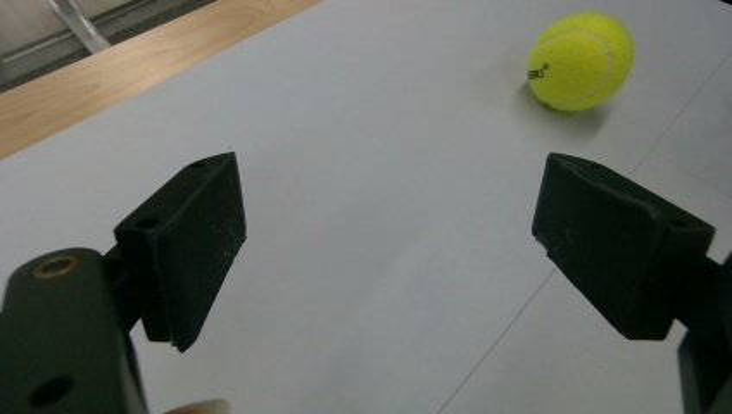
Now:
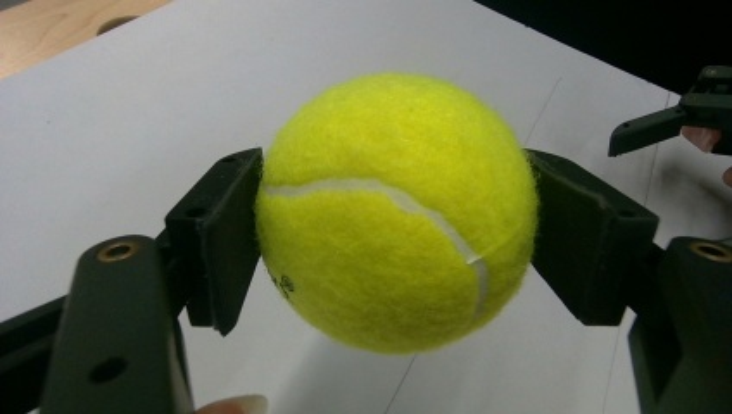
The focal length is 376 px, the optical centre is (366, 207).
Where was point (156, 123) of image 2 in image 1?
[385, 54]
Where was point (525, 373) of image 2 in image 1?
hidden
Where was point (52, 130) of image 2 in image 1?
[318, 53]
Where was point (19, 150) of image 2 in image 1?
[301, 64]
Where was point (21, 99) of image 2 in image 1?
[297, 33]
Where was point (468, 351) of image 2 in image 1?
hidden
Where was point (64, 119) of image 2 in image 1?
[325, 47]
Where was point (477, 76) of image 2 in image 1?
[648, 36]
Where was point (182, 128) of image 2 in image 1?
[403, 59]
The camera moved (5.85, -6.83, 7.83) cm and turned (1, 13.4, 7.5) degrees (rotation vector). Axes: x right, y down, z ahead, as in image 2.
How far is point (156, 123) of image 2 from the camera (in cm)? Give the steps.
Match in image 1: (385, 54)
Lens distortion: small
Corrected for the turn = (385, 54) rotated by (-1, -13.4, -7.5) degrees = (276, 63)
Shift in x = 276 − 156 = 120 px
Pixels from centre = 276 − 366 = -90 px
Depth = (focal length × move right − pixels from centre × move ahead) / shift = (376 × 5.85 − (-90) × 7.83) / 120 = (2199.6 − (-704.7)) / 120 = 2904.3 / 120 = 24.2 cm
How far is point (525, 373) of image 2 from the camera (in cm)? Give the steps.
Match in image 1: hidden, so can't triangulate
Depth ≈ 18.8 cm
